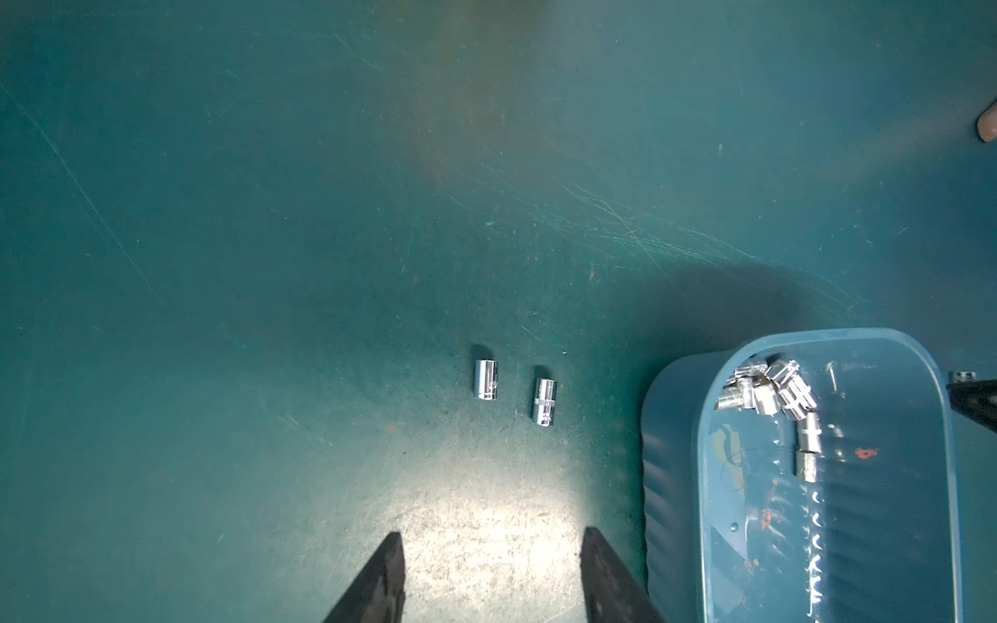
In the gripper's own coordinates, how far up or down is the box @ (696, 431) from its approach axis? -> 2.7 centimeters down.
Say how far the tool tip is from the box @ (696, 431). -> 11.5 centimeters.
